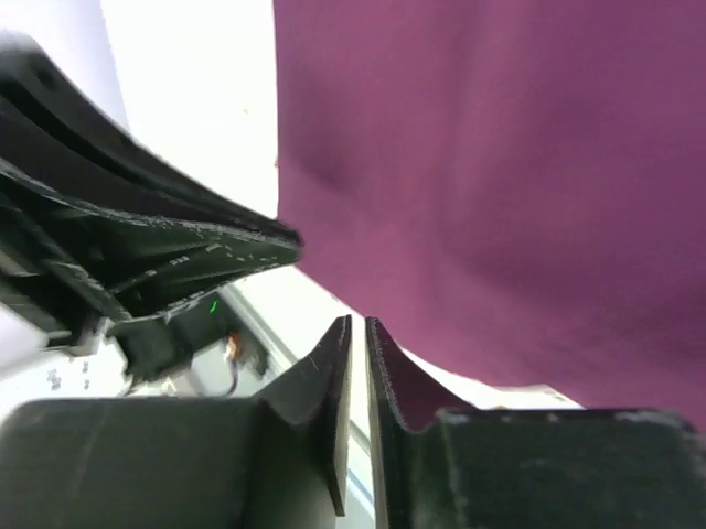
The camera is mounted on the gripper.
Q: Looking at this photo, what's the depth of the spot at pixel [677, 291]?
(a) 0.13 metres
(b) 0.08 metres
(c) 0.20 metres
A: a
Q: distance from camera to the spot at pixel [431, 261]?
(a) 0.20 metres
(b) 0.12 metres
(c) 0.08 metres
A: a
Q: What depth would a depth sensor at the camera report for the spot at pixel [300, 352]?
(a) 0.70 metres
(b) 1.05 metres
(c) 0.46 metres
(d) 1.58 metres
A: c
